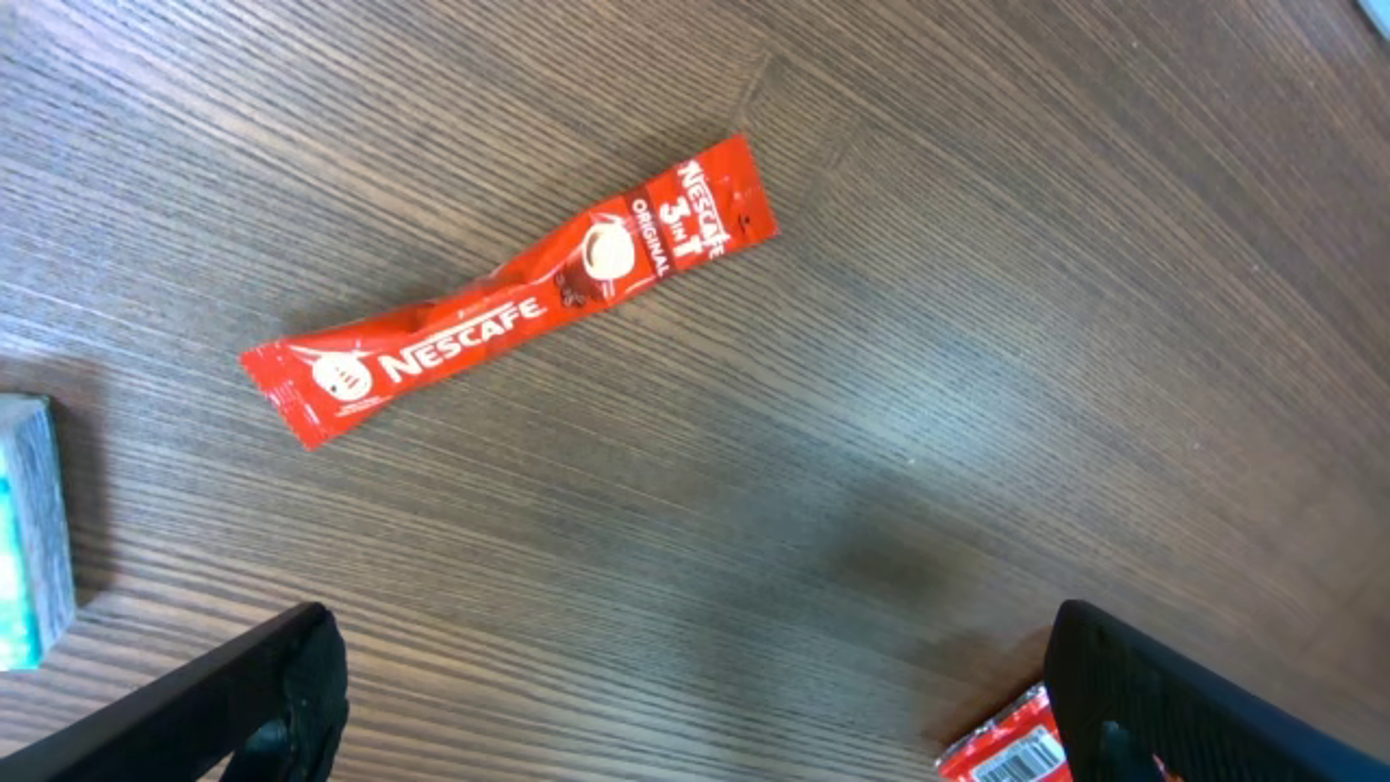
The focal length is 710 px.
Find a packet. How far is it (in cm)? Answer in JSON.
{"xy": [331, 372], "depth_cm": 19.3}
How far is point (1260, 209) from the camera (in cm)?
28.5
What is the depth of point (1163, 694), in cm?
7.2
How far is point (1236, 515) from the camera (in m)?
0.35
